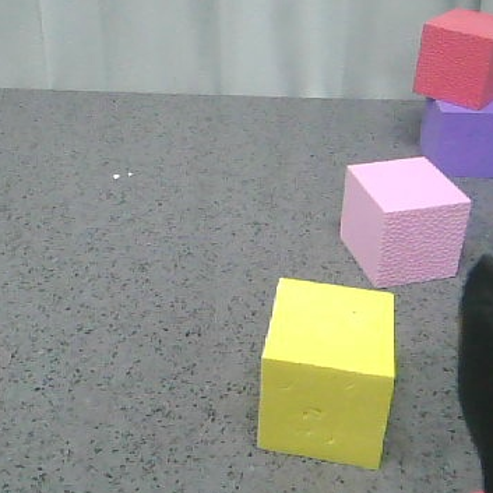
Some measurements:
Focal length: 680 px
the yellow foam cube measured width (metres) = 0.059
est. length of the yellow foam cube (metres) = 0.084
